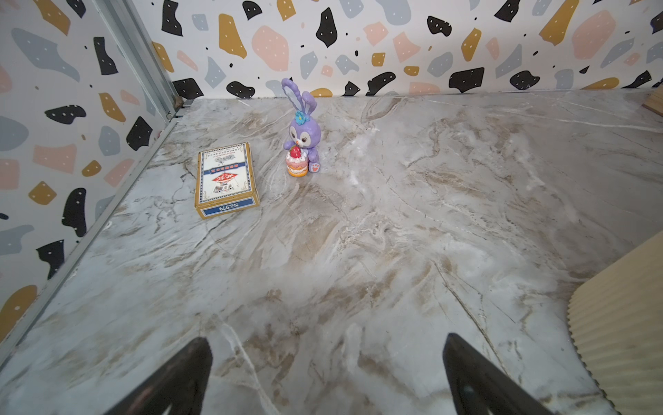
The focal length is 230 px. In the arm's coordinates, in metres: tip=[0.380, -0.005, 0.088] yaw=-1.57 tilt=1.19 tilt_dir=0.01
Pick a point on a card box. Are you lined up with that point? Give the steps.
Card box: at (226, 178)
Where the gripper would land, going straight down: (332, 381)
Gap right in the picture ≈ -0.110 m
Gap up in the picture ≈ 0.167 m
Picture right, in the arm's axes = (cos(yaw), sin(yaw)) = (cos(-1.57), sin(-1.57)) = (0.001, -1.000)
Picture up, in the arm's axes = (-sin(yaw), cos(yaw)) = (1.000, 0.001)
Move = gap right · picture right + gap up · picture up = -0.110 · (0.001, -1.000) + 0.167 · (1.000, 0.001) = (0.167, 0.110) m
New position = tip + move = (0.380, -0.005) + (0.167, 0.110) = (0.547, 0.105) m
Distance to move = √(0.167² + 0.110²) = 0.200 m
Lined up (within 0.02 m)? 0.200 ≥ 0.02, so no
